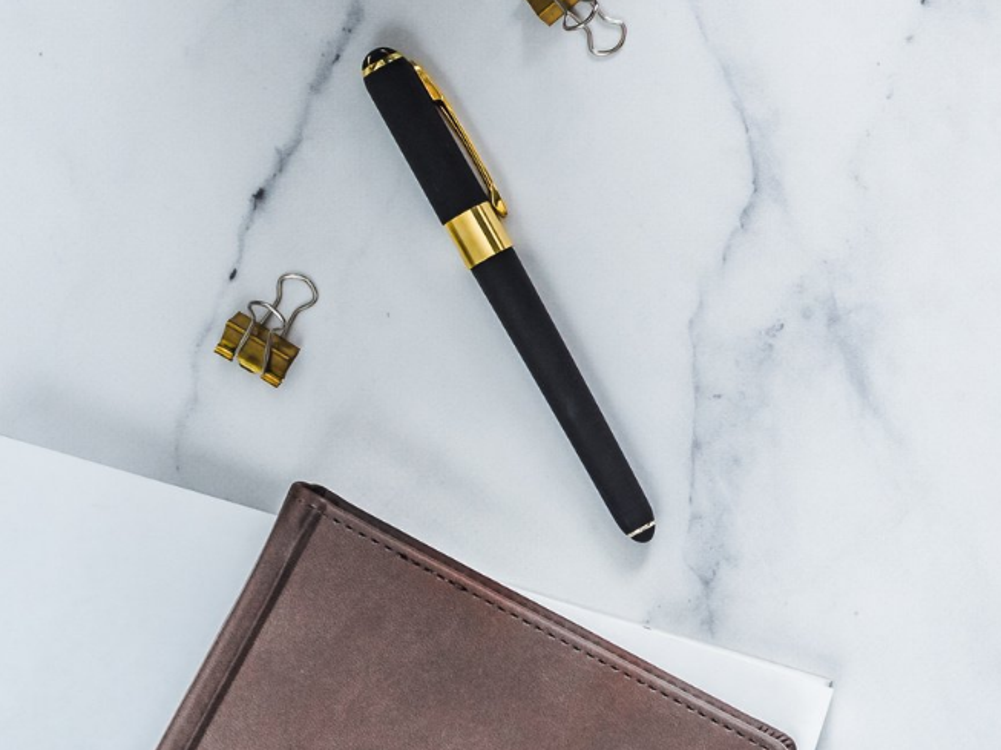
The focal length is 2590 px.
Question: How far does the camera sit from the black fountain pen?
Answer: 640 mm.

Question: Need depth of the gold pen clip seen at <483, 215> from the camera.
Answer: 640 mm.

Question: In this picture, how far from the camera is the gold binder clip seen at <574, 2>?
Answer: 648 mm.

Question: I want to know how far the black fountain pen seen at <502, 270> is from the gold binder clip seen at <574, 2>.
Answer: 70 mm.

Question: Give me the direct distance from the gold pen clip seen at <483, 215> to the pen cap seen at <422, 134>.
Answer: 25 mm.

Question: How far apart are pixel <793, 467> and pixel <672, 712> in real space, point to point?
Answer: 68 mm.

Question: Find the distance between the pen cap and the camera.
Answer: 638 mm.

